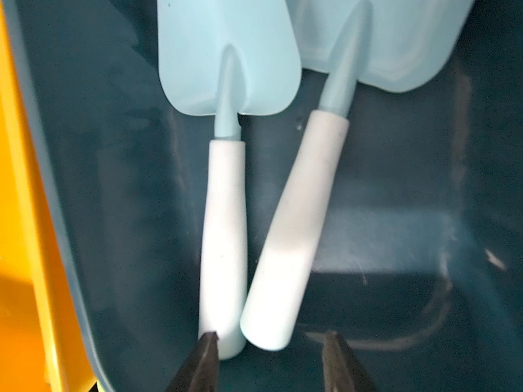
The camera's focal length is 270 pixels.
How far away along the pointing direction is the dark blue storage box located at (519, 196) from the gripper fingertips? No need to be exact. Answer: Something like 2 centimetres.
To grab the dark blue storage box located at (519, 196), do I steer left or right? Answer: Looks like right.
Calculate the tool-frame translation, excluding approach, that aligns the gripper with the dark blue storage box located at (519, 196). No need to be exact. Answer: Shift 8 centimetres right and 4 centimetres up.
